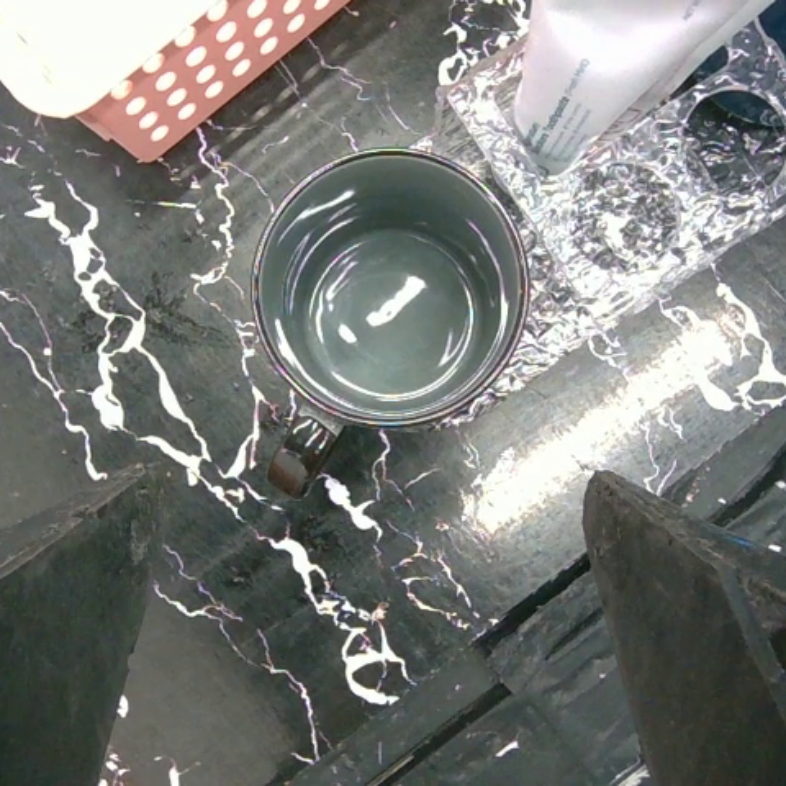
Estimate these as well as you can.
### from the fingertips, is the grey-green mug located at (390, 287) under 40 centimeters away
Yep.

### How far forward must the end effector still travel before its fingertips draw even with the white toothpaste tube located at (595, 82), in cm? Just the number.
10.8

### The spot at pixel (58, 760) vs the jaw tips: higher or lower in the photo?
Lower.

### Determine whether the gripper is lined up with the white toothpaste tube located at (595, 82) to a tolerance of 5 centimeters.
Nope.

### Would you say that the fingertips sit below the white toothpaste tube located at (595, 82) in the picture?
Yep.

